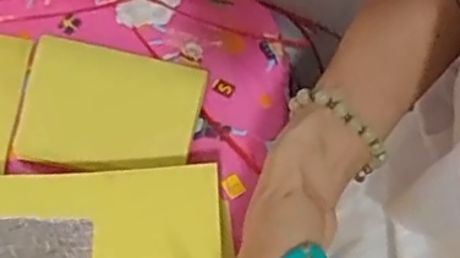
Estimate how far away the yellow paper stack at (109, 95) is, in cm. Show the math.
Opposite edges: (23, 95), (194, 132)
Real span ≈ 16.3 cm
Span in the image = √((194 - 23)² + (132 - 95)²) = 175 px
Focal length ≈ 710 px
Depth = focal length · real span / span in the image = 710 · 16.3 / 175 = 66.1 cm
